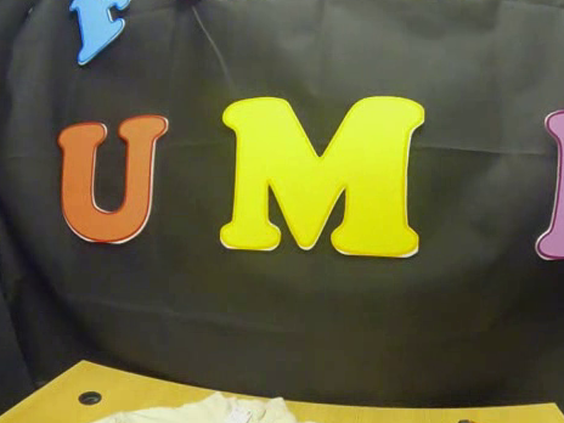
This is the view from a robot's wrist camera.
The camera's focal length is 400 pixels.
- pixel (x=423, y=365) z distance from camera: 67 centimeters
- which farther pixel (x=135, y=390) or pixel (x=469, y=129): pixel (x=135, y=390)
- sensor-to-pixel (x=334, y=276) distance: 70 centimeters
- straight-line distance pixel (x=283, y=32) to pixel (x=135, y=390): 92 centimeters
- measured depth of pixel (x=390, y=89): 67 centimeters
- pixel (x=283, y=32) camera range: 73 centimeters
